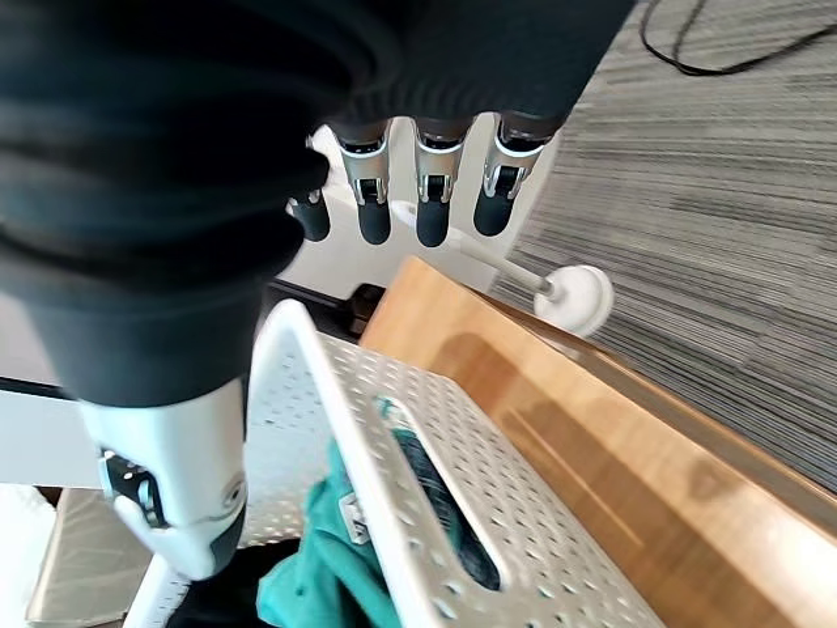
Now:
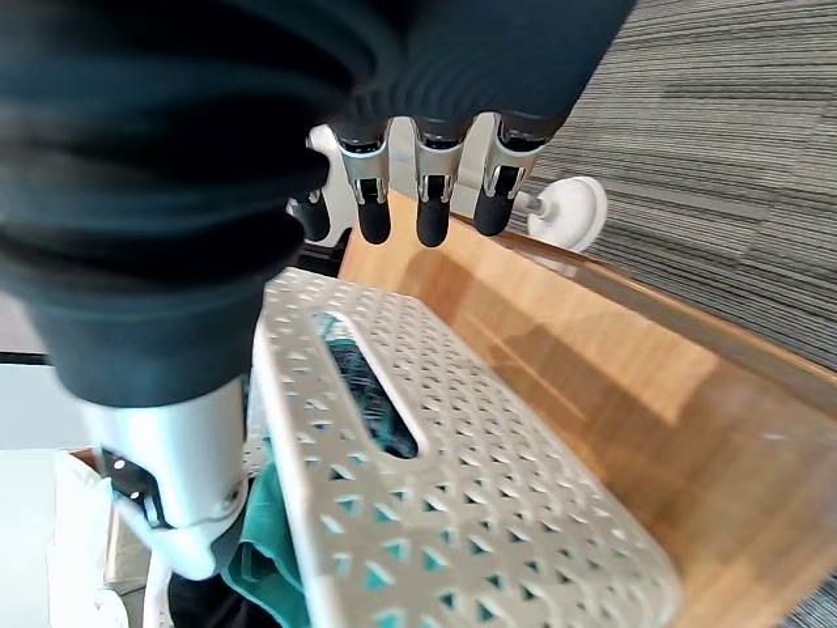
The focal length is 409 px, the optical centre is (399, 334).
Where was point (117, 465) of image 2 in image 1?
on the gripper
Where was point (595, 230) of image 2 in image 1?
[600, 319]
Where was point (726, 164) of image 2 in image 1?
[728, 277]
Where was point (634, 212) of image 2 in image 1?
[640, 308]
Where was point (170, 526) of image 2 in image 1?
on the gripper
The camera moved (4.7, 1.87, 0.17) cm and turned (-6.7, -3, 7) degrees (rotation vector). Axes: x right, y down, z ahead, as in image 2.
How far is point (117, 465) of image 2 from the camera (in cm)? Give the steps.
Match in image 1: it moves with the camera, so can't triangulate
Depth ≈ 7.7 cm
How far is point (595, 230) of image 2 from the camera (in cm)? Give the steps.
Match in image 1: (600, 319)
Lens distortion: small
Without the rotation = (600, 319) rotated by (6.7, 3, -7) degrees = (624, 243)
Disparity in x = 624 - 595 = 29 px
Pixels from centre = 624 - 399 = 225 px
Depth = (focal length · move right - pixels from centre · move ahead) / disparity = (409 · 4.7 - 225 · 0.17) / 29 = (1922.3 - 38.25) / 29 = 1884.05 / 29 = 65.0 cm
